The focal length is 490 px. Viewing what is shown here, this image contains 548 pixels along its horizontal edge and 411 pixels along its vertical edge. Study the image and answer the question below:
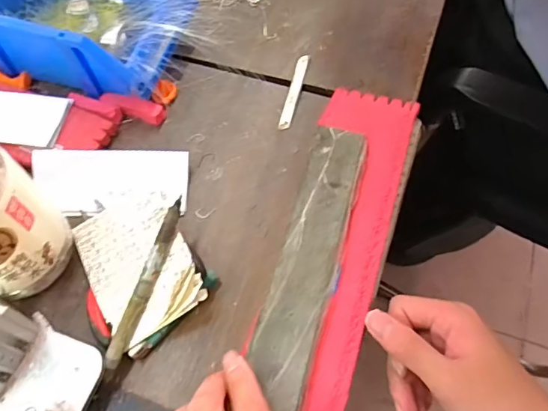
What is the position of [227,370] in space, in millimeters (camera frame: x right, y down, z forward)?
(-28, 100, 300)

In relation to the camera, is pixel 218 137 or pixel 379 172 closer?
pixel 379 172

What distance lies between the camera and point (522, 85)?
0.471m

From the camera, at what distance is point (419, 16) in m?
0.452

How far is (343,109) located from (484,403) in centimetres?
23.4

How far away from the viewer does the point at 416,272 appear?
99.1 cm

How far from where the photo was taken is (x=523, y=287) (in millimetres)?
980

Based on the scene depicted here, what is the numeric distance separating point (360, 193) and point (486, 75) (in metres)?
0.218

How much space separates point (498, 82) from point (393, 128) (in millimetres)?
157

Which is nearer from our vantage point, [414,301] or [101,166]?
[414,301]

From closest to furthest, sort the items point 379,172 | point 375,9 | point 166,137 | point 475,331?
point 475,331
point 379,172
point 166,137
point 375,9

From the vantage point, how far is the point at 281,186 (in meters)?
0.388

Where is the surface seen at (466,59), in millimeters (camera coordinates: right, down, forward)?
(202, -154, 518)

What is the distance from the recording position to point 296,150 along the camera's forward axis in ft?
1.327

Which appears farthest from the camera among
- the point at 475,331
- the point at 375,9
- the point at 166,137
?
the point at 375,9

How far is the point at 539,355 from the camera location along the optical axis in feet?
3.069

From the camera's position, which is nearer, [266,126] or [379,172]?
[379,172]

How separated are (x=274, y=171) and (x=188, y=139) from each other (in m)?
0.078

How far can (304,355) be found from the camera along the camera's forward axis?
313 millimetres

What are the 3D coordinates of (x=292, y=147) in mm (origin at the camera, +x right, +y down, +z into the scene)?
(15, -48, 406)

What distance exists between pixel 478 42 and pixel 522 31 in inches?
1.71

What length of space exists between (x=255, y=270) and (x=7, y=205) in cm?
16.6

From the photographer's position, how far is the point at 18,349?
311 millimetres
